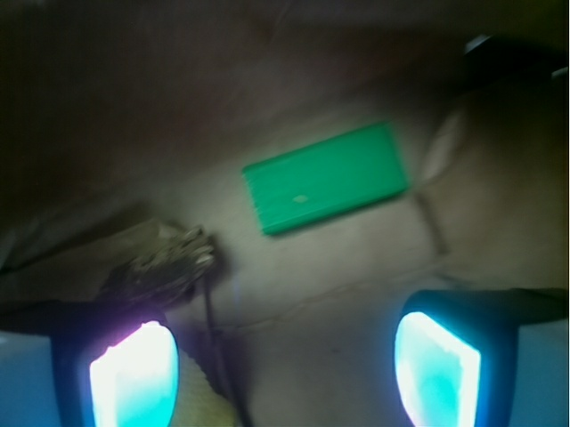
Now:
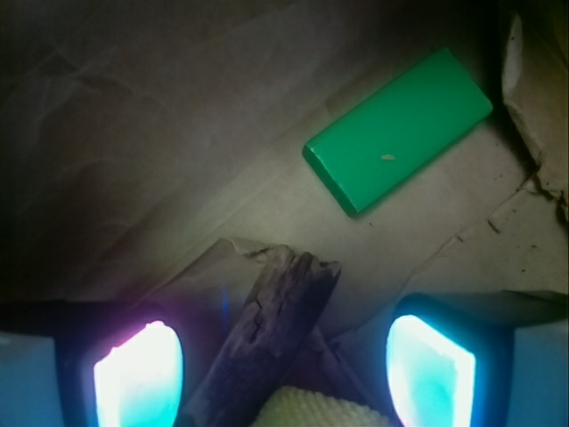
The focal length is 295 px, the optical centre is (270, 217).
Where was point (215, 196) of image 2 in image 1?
[170, 187]
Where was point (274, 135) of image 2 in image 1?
[230, 154]
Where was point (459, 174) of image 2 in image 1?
[373, 234]
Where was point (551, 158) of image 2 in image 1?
[466, 249]
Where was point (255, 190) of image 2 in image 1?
[202, 192]
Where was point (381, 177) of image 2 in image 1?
[295, 215]
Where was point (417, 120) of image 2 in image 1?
[341, 179]
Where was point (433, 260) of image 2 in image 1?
[322, 296]
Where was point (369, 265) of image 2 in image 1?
[269, 282]
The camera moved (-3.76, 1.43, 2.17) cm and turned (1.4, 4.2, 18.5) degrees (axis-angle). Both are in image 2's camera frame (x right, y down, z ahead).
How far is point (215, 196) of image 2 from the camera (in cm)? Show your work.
Same point in image 1: (170, 187)
Lens distortion: small
With the camera's turn undone = (170, 187) rotated by (-1.4, -4.2, -18.5) degrees = (142, 231)
Shift in x = 142 - 215 = -73 px
Pixels from centre = 142 - 270 = -128 px
Depth = (focal length * move right - pixels from centre * move ahead) / shift = (295 * (-3.76) - (-128) * 2.17) / (-73) = (-1109.2 - (-277.76)) / (-73) = -831.44 / (-73) = 11.4 cm
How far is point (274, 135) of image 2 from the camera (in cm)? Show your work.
Same point in image 1: (230, 154)
Lens distortion: small
With the camera's turn undone = (230, 154) rotated by (-1.4, -4.2, -18.5) degrees = (191, 180)
Shift in x = 191 - 274 = -83 px
Pixels from centre = 191 - 270 = -79 px
Depth = (focal length * move right - pixels from centre * move ahead) / shift = (295 * (-3.76) - (-79) * 2.17) / (-83) = (-1109.2 - (-171.43)) / (-83) = -937.77 / (-83) = 11.3 cm
